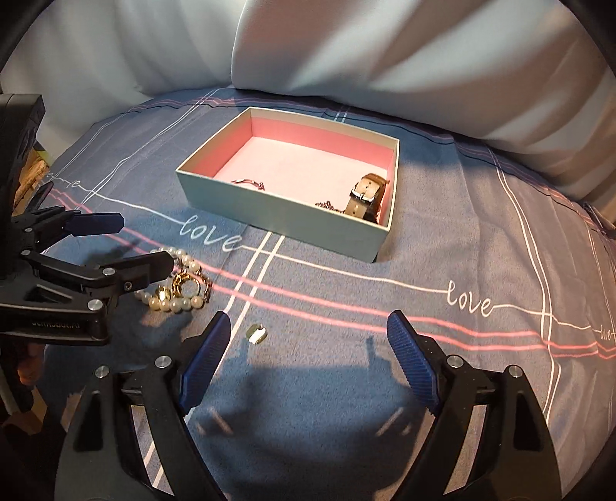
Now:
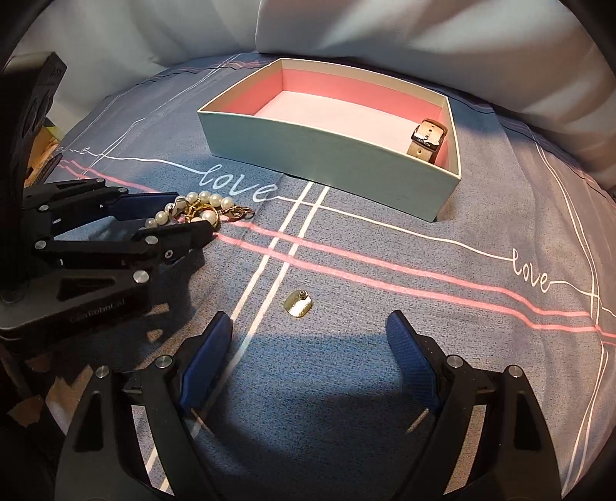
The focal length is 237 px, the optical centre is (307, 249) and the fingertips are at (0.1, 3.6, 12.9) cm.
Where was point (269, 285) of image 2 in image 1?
[235, 319]
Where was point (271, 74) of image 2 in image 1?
[241, 124]
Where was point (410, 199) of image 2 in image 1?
[350, 247]
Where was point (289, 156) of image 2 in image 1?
[252, 211]
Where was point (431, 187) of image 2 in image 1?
[366, 237]
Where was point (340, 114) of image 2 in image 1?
[298, 165]
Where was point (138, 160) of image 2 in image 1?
[127, 205]
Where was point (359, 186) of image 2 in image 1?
[308, 237]
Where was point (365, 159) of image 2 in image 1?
[311, 216]
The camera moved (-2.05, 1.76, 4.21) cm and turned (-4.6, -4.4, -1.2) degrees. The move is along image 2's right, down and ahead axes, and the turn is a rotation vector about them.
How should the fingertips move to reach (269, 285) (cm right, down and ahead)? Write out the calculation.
In image 1: (235, 319)
Lens distortion: too large to triangulate
Depth by eye ≈ 13.2 cm
Right of the camera = (x - centre x) * depth / focal length = (269 - 307) * 13.2 / 237 = -2.1 cm
Down from the camera = (y - centre y) * depth / focal length = (285 - 249) * 13.2 / 237 = 2.0 cm
Offset = (right, down, depth) - fingertips = (-2.1, 2.0, 13.2) - (0.1, 3.6, 12.9) = (-2.2, -1.6, 0.3) cm
Between the fingers? maybe
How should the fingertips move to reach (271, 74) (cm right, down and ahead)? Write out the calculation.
In image 1: (241, 124)
Lens distortion: too large to triangulate
Depth by eye ≈ 21.5 cm
Right of the camera ≈ -4.1 cm
Down from the camera ≈ -19.9 cm
Offset = (right, down, depth) - fingertips = (-4.1, -19.9, 21.5) - (0.1, 3.6, 12.9) = (-4.2, -23.5, 8.6) cm
Between the fingers? no
